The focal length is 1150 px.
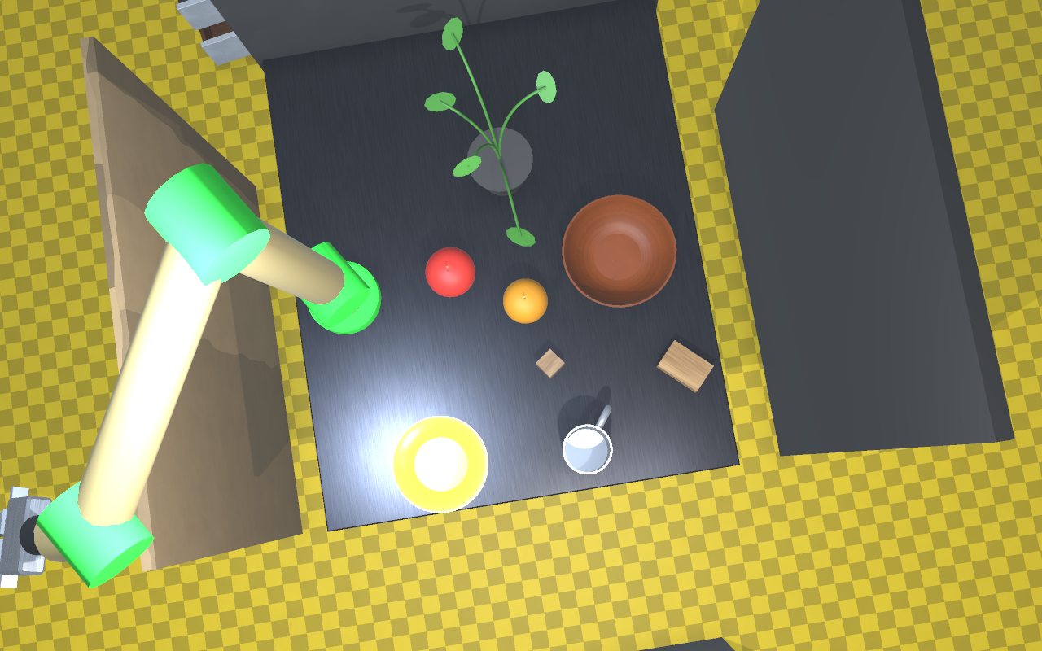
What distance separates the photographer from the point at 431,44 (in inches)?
70.41

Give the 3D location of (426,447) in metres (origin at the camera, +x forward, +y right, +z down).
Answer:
(1.707, -0.140, 0.180)

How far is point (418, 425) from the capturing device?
1.70 meters

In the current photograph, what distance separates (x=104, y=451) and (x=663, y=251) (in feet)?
2.84

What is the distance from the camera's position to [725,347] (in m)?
2.46

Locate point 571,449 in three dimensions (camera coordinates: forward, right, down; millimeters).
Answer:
(1699, 74, 183)

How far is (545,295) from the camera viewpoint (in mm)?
1688

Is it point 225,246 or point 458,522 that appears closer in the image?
point 225,246

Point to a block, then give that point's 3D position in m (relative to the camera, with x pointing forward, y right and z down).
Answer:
[685, 366], at (1.689, 0.240, 0.060)

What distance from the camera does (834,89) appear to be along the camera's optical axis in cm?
159.3

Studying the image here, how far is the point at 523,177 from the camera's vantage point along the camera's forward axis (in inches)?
65.69

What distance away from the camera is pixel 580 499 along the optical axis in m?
2.43

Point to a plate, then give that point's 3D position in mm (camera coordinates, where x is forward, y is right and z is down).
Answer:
(440, 464), at (1703, -120, 205)

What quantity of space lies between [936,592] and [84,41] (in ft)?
6.26

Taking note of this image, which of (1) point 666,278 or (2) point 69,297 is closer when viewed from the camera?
(1) point 666,278

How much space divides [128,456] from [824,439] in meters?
1.24

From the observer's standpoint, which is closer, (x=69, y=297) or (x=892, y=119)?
(x=892, y=119)

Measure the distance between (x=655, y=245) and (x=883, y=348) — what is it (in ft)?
1.19

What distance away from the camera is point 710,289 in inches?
97.39
